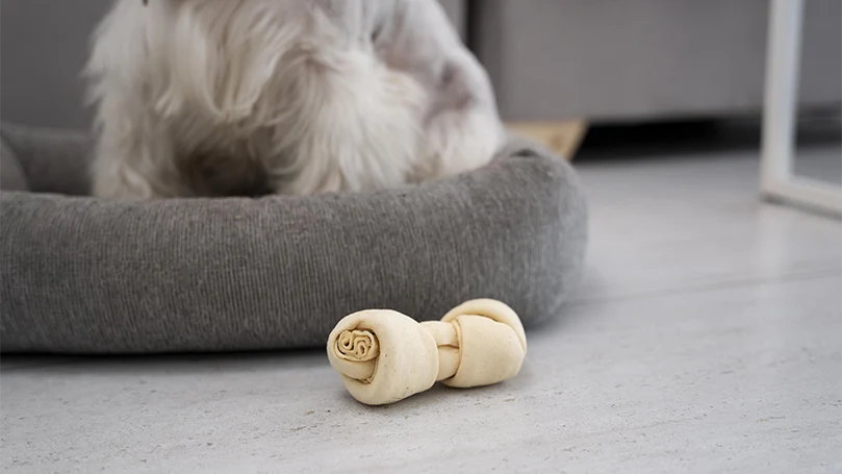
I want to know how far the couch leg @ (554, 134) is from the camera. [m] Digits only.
1.466
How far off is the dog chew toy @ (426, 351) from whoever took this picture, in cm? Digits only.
77.7
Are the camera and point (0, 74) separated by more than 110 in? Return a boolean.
false
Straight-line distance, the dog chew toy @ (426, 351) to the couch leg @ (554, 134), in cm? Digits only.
72.0
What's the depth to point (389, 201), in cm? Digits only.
86.6
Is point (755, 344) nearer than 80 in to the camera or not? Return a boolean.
true
